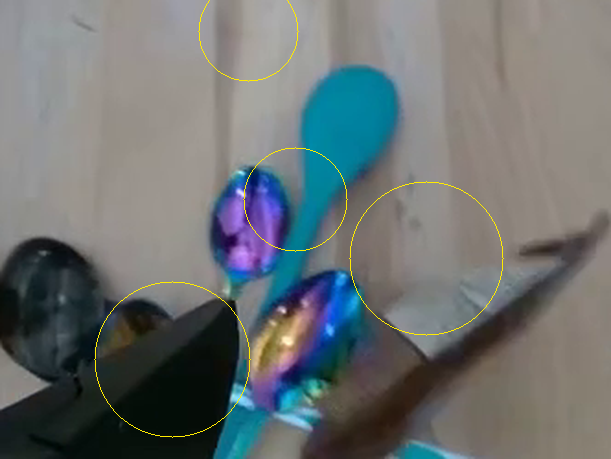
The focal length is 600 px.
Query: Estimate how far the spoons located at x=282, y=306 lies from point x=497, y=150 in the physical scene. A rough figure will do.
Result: 11 cm
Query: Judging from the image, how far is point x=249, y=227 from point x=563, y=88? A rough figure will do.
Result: 14 cm
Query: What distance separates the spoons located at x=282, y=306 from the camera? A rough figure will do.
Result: 22 cm
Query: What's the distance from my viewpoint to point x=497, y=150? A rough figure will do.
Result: 24 cm
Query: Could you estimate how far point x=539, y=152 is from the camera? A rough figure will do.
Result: 24 cm
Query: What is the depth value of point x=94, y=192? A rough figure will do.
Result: 25 cm
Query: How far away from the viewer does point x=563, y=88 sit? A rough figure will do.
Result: 24 cm
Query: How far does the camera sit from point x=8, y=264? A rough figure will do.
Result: 23 cm
